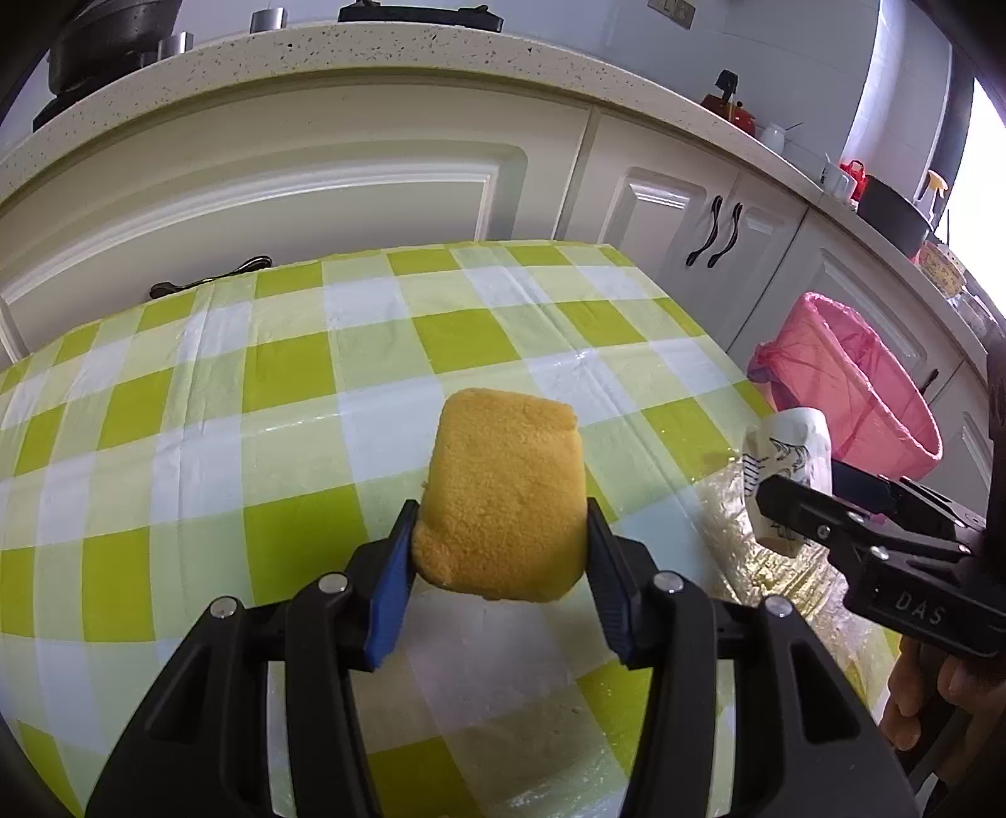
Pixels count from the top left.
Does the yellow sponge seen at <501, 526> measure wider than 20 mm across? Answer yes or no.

yes

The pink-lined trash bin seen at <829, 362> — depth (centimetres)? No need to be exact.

24 cm

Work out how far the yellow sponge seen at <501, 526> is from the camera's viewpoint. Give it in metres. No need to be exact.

0.10 m

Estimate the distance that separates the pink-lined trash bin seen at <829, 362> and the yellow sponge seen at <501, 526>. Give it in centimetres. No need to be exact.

31 cm

